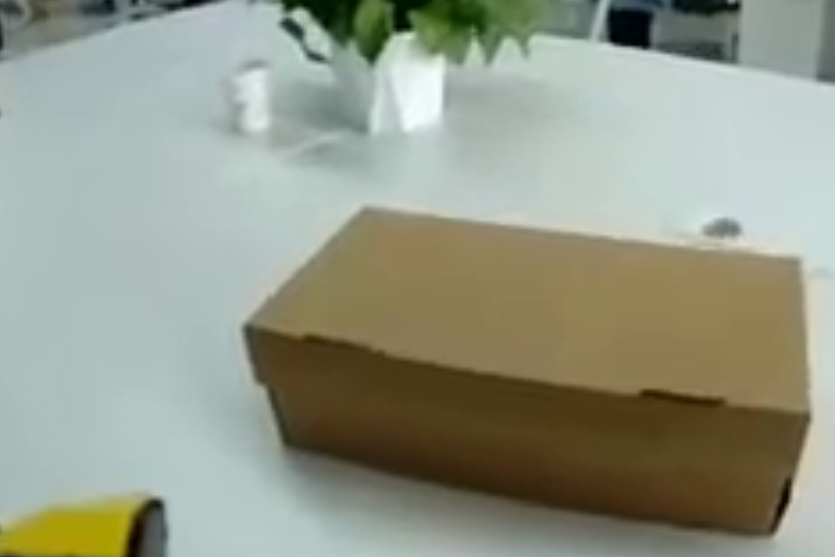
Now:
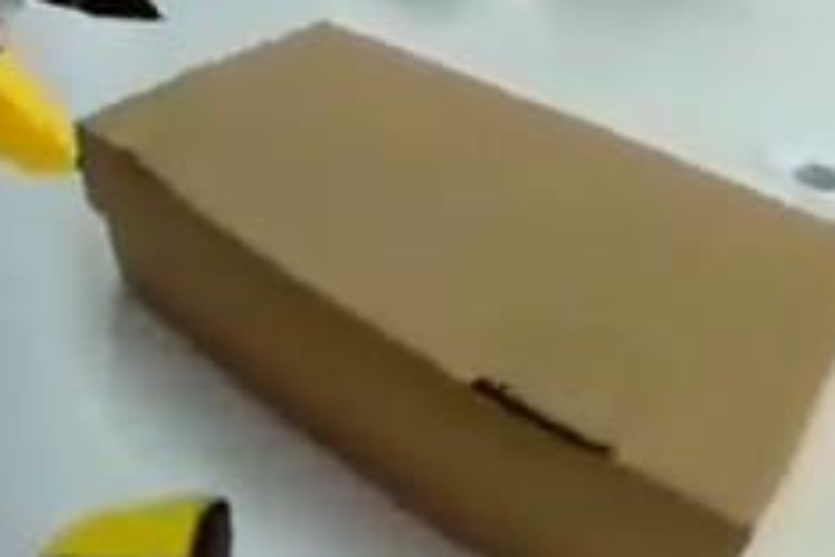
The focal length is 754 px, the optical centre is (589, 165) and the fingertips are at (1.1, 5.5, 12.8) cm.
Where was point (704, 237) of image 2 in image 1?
[703, 285]
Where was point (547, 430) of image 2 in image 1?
[680, 402]
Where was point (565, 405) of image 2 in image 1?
[685, 389]
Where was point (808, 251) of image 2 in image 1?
[759, 276]
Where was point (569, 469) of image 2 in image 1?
[696, 424]
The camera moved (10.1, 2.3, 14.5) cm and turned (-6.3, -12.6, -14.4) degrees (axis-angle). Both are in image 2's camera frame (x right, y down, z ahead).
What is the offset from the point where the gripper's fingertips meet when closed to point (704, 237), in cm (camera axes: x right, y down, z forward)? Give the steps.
Match in image 1: (703, 285)
Lens distortion: small
Without the rotation = (703, 285) rotated by (6.3, 12.6, 14.4) degrees = (852, 253)
Disparity in x = 852 - 704 = 148 px
Pixels from centre = 852 - 589 = 263 px
Depth = (focal length * move right - pixels from centre * move ahead) / disparity = (754 * 10.1 - 263 * 14.5) / 148 = (7615.4 - 3813.5) / 148 = 3801.9 / 148 = 25.7 cm
Right of the camera = (x - centre x) * depth / focal length = (704 - 589) * 25.7 / 754 = 3.9 cm
Down from the camera = (y - centre y) * depth / focal length = (237 - 165) * 25.7 / 754 = 2.5 cm
From the fingertips = (right, down, depth) - fingertips = (3.9, 2.5, 25.7) - (1.1, 5.5, 12.8) = (2.8, -3.0, 12.9) cm
Is that point where the fingertips would close? no
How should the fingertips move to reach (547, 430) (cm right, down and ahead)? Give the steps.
Match in image 1: (680, 402)
Lens distortion: small
Without the rotation = (680, 402) rotated by (6.3, 12.6, 14.4) degrees = (795, 358)
Disparity in x = 795 - 547 = 248 px
Pixels from centre = 795 - 589 = 206 px
Depth = (focal length * move right - pixels from centre * move ahead) / disparity = (754 * 10.1 - 206 * 14.5) / 248 = (7615.4 - 2987) / 248 = 4628.4 / 248 = 18.7 cm
Right of the camera ~ -1.1 cm
Down from the camera ~ 6.9 cm
From the fingertips = (right, down, depth) - fingertips = (-1.1, 6.9, 18.7) - (1.1, 5.5, 12.8) = (-2.2, 1.4, 5.9) cm
Is that point where the fingertips would close? no
